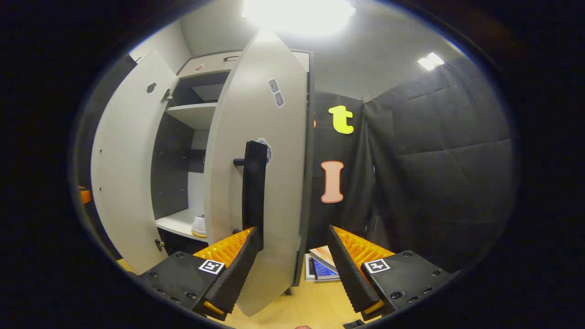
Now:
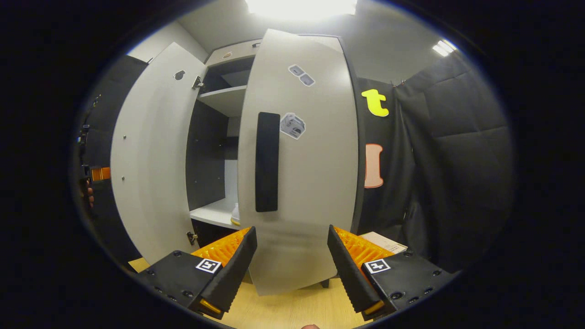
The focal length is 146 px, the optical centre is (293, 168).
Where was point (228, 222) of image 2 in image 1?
[189, 233]
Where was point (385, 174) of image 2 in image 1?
[345, 190]
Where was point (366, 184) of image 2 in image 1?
[325, 200]
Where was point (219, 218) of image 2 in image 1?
[181, 229]
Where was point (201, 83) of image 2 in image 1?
[170, 96]
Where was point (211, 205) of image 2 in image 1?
[174, 215]
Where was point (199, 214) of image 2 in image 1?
[164, 223]
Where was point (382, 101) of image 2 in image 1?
[348, 118]
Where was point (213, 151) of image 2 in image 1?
[177, 163]
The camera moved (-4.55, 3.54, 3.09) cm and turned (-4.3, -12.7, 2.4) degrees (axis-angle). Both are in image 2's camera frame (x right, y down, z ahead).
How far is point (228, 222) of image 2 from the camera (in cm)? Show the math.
Same point in image 1: (189, 233)
Lens distortion: too large to triangulate
Depth by eye ≈ 35.8 cm
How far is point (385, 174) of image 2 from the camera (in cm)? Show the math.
Same point in image 1: (345, 190)
Lens distortion: too large to triangulate
Depth by eye ≈ 85.9 cm
